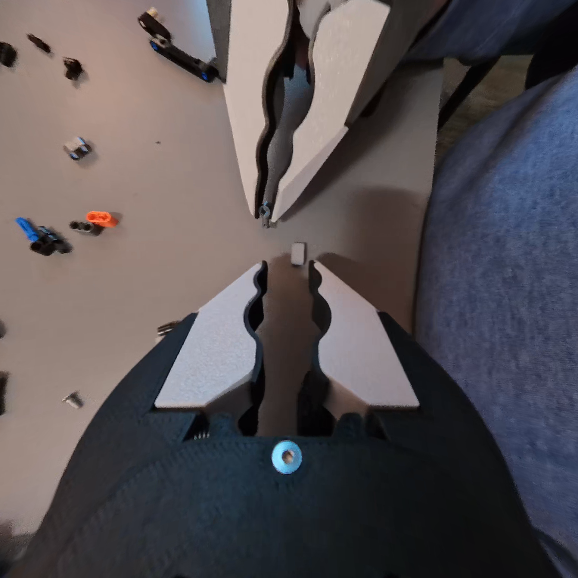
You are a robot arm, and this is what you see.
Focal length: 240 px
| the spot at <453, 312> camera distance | 128 millimetres. |
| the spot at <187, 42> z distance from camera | 197 millimetres. |
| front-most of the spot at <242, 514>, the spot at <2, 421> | The spot at <242, 514>. |
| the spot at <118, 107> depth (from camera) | 184 millimetres. |
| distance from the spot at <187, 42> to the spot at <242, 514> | 295 millimetres. |
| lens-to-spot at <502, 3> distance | 155 millimetres. |
